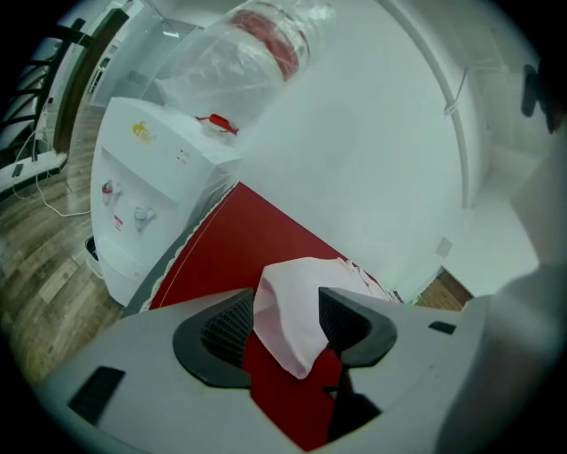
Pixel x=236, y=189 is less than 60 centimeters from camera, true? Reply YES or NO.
YES
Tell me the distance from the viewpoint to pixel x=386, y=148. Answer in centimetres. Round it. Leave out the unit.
49
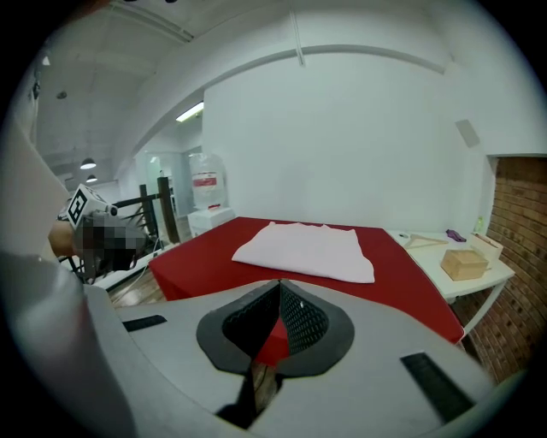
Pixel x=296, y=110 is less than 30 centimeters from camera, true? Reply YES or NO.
NO
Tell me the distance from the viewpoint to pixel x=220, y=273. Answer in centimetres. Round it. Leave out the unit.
43
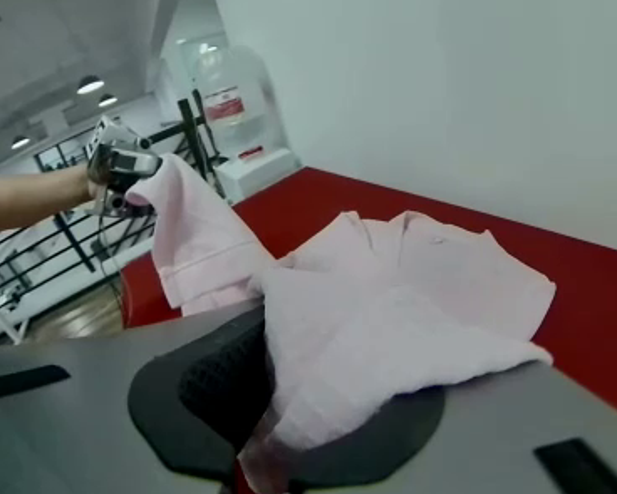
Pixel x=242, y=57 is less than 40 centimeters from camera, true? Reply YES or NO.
NO
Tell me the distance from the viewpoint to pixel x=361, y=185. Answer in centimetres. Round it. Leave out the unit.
78
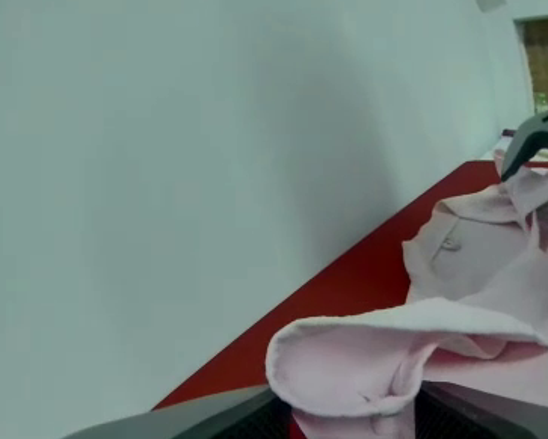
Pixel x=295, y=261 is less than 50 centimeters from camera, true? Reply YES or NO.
YES
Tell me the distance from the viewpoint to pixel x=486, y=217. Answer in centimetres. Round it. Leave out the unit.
24
